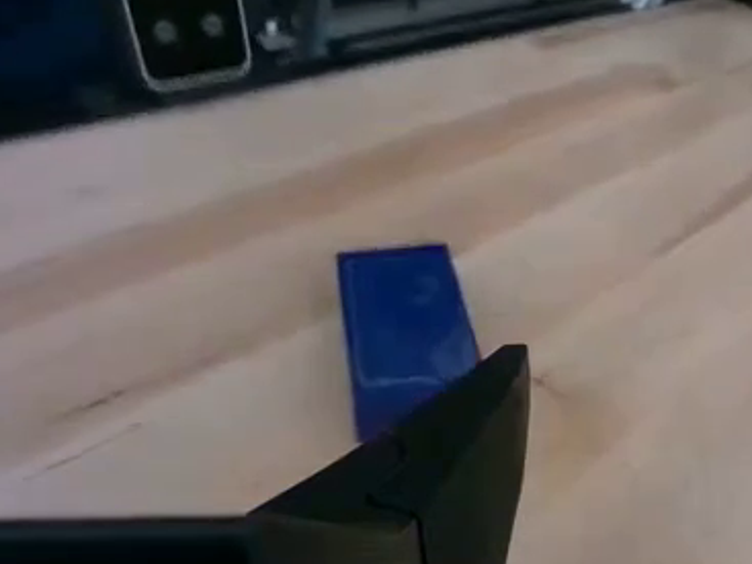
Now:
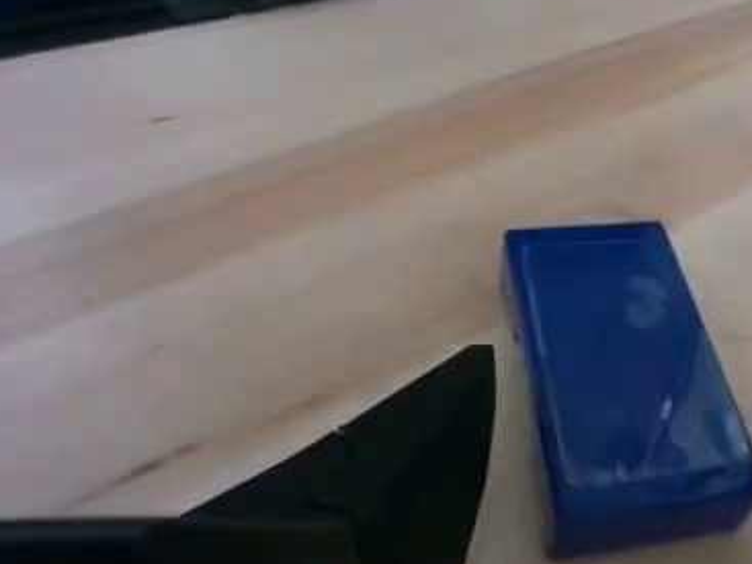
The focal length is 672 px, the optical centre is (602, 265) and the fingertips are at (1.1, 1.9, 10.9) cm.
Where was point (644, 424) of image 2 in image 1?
[414, 355]
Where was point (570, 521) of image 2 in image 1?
[362, 407]
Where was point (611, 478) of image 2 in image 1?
[389, 382]
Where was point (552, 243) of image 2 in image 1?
[367, 259]
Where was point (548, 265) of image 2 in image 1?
[363, 272]
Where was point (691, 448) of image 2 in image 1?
[441, 366]
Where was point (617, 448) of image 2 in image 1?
[395, 367]
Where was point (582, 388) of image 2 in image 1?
[377, 337]
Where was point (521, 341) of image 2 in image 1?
[342, 316]
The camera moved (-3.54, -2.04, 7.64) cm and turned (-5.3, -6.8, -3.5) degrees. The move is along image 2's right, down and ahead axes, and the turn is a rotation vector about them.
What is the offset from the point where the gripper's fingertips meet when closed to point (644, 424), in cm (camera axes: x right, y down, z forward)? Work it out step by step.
Same point in image 1: (414, 355)
Lens distortion: small
Without the rotation = (414, 355) rotated by (5.3, 6.8, 3.5) degrees = (496, 282)
Parallax in x = 496 - 644 = -148 px
Pixels from centre = 496 - 602 = -106 px
Depth = (focal length * move right - pixels from centre * move ahead) / parallax = (672 * (-3.54) - (-106) * 7.64) / (-148) = (-2378.88 - (-809.84)) / (-148) = -1569.04 / (-148) = 10.6 cm
Right of the camera = (x - centre x) * depth / focal length = (644 - 602) * 10.6 / 672 = 0.7 cm
Down from the camera = (y - centre y) * depth / focal length = (424 - 265) * 10.6 / 672 = 2.5 cm
From the fingertips = (right, down, depth) - fingertips = (0.7, 2.5, 10.6) - (1.1, 1.9, 10.9) = (-0.4, 0.6, -0.3) cm
Between the fingers? yes
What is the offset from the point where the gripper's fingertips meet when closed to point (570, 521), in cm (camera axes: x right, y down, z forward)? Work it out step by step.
Same point in image 1: (362, 407)
Lens distortion: small
Without the rotation = (362, 407) rotated by (5.3, 6.8, 3.5) degrees = (445, 328)
Parallax in y = 328 - 521 = -193 px
Pixels from centre = 328 - 265 = 63 px
Depth = (focal length * move down - pixels from centre * move ahead) / parallax = (672 * (-2.04) - 63 * 7.64) / (-193) = (-1370.88 - 481.32) / (-193) = -1852.2 / (-193) = 9.6 cm
Right of the camera = (x - centre x) * depth / focal length = (570 - 602) * 9.6 / 672 = -0.5 cm
Down from the camera = (y - centre y) * depth / focal length = (521 - 265) * 9.6 / 672 = 3.7 cm
From the fingertips = (right, down, depth) - fingertips = (-0.5, 3.7, 9.6) - (1.1, 1.9, 10.9) = (-1.6, 1.8, -1.3) cm
Between the fingers? maybe
